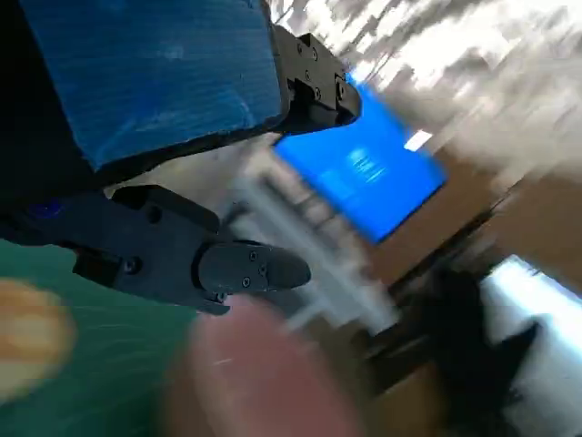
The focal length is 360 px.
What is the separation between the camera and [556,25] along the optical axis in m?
3.185

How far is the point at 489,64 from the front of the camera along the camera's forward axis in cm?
380.5

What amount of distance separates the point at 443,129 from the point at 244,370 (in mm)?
4753

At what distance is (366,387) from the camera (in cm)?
294.3

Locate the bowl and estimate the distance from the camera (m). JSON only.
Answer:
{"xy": [265, 383], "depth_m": 0.388}

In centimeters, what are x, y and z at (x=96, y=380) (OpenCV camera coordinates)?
(-15.4, 12.7, 28.2)

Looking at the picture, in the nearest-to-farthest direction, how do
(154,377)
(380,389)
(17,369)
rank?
(17,369) → (154,377) → (380,389)

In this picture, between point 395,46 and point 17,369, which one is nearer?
point 17,369

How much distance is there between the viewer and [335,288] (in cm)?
125.6

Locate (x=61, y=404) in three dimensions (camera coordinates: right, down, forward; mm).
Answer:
(-160, 129, 247)

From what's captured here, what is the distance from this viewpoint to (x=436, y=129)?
456.4cm

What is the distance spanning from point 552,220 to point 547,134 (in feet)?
4.171

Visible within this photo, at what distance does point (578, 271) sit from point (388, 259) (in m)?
1.681

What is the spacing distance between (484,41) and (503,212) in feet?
5.885

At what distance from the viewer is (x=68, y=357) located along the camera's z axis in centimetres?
27.7

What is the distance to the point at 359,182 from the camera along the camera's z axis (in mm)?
1328

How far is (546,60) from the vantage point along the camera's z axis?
135.40 inches

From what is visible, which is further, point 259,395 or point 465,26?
point 465,26
